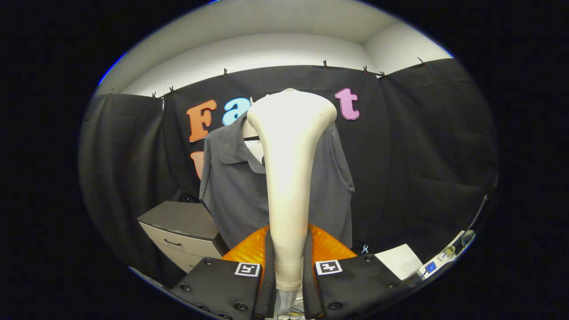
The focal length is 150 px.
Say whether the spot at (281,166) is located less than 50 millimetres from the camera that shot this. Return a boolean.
False

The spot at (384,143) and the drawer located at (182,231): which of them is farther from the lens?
The spot at (384,143)

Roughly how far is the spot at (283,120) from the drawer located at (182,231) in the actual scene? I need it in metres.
Roughly 0.626 metres

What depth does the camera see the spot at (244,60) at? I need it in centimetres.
Roughly 90.5 centimetres

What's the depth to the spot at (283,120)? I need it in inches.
Roughly 4.2 inches

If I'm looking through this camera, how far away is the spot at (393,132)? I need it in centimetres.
Roughly 100.2 centimetres

